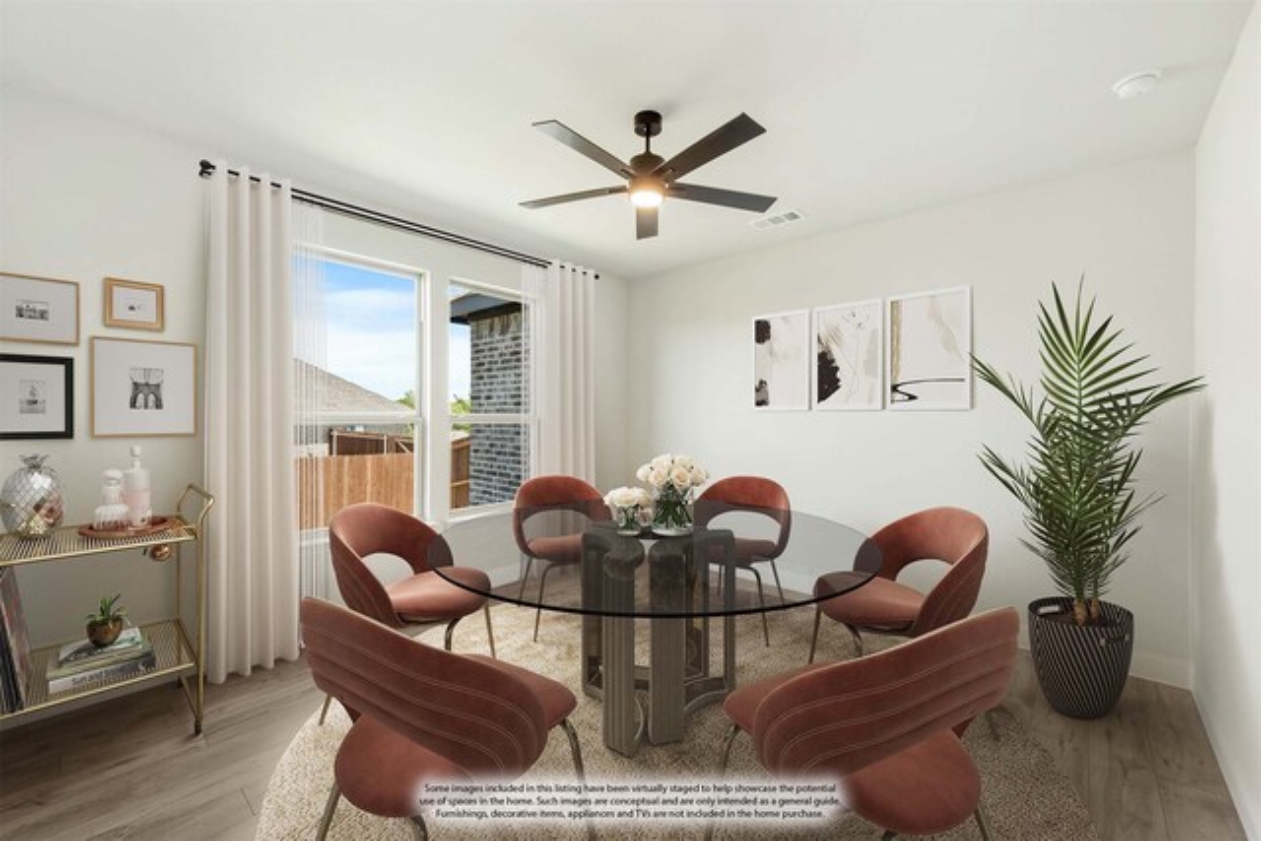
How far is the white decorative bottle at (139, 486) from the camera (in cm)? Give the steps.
Endpoints: (135, 444), (138, 527)
True size ≈ 33.7 cm
Size in pixels = sqrt((138 - 135)^2 + (527 - 444)^2) = 83 px
Focal length ≈ 570 px
Depth = focal length * true size / size in pixels = 570 * 33.7 / 83 = 231.4 cm
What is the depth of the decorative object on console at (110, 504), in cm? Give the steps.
Endpoints: (112, 469), (110, 531)
True size ≈ 24.5 cm
Size in pixels = sqrt((112 - 110)^2 + (531 - 469)^2) = 62 px
Depth = focal length * true size / size in pixels = 570 * 24.5 / 62 = 225.2 cm
